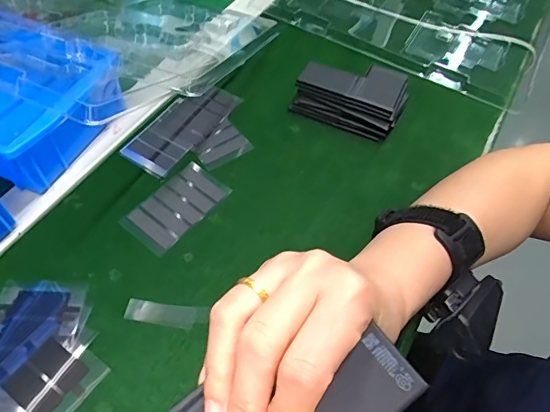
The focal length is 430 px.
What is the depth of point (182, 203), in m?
0.37
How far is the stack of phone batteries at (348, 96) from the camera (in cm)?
43.0
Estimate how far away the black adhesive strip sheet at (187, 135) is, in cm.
41.7
